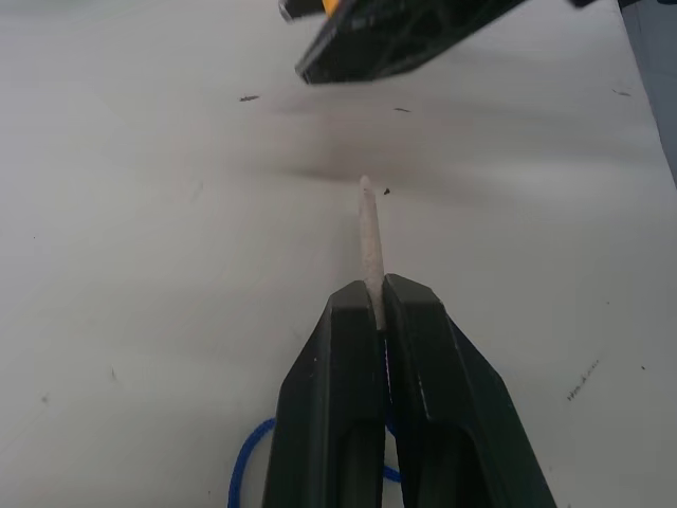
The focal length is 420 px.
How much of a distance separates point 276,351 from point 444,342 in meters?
0.056

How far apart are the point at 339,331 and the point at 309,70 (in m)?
0.082

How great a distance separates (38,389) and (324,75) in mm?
114

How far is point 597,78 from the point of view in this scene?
0.582 ft

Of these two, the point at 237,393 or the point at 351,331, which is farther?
the point at 237,393

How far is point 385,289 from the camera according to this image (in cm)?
9.3

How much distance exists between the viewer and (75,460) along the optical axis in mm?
97

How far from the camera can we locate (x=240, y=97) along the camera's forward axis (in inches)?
6.49

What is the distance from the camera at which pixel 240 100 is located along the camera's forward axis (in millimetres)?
164

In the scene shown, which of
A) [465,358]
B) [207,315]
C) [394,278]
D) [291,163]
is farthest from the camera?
[291,163]

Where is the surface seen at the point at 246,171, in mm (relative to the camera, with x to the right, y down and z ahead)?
(-32, -28, 145)

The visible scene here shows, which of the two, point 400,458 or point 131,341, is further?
point 131,341

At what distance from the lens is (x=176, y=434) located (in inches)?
3.94

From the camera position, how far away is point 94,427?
0.330 ft

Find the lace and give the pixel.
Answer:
(368,238)

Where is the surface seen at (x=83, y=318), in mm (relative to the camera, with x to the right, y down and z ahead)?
(-72, 19, 115)

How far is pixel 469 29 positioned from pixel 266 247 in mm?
81

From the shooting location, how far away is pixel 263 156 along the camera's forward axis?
0.148 meters
